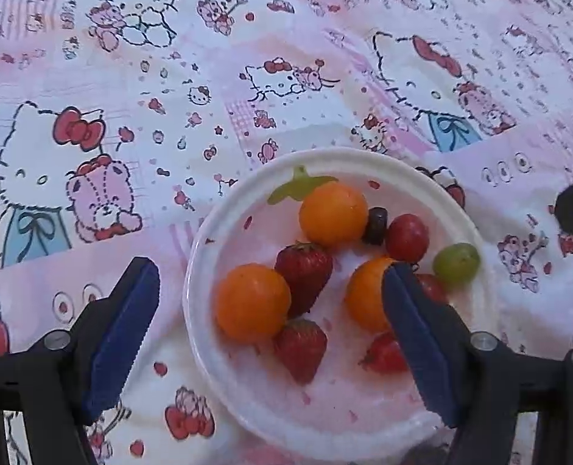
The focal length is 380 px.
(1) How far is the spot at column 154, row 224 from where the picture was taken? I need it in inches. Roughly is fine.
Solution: Its depth is about 8in.
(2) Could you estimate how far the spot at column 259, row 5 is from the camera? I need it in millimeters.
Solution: Around 319mm.
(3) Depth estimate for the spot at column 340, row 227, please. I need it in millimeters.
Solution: The depth is 224mm.
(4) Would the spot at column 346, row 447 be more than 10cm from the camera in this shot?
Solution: yes
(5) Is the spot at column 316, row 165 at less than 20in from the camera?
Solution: yes
